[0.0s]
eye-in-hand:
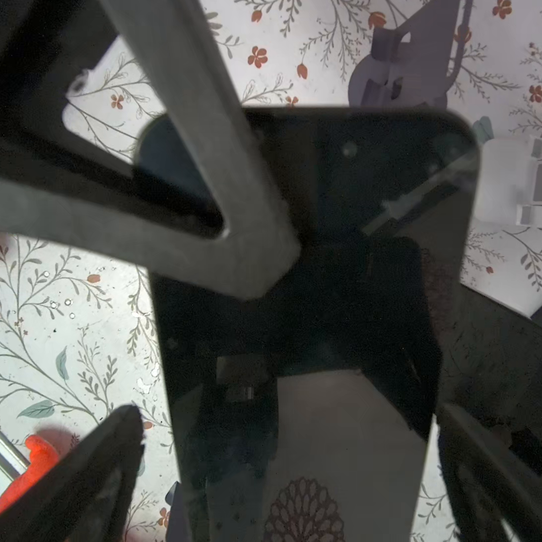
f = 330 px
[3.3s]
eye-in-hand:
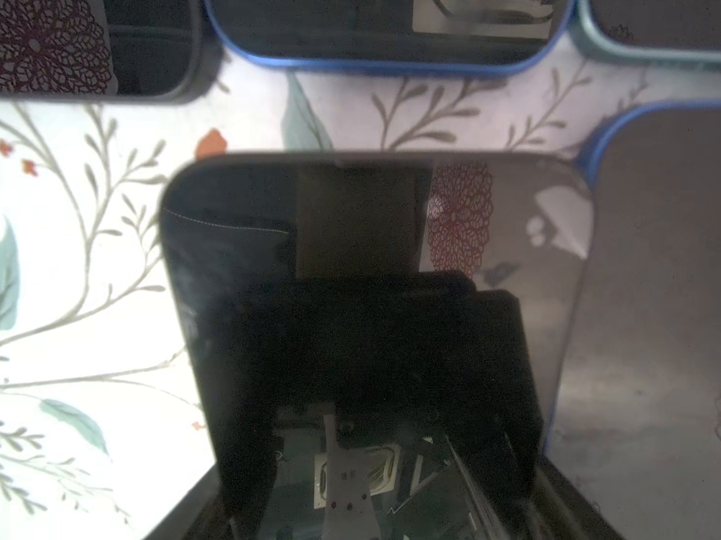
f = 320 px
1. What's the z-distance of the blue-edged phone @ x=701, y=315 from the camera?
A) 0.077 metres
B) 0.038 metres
A) 0.077 metres
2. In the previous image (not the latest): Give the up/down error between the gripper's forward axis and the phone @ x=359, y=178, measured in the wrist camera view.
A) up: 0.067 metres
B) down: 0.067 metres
A) up: 0.067 metres
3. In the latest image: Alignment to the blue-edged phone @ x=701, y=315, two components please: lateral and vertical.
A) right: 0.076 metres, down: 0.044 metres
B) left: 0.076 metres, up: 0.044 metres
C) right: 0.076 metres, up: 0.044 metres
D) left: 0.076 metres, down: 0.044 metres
C) right: 0.076 metres, up: 0.044 metres
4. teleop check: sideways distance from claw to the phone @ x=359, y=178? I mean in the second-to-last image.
right: 0.015 metres
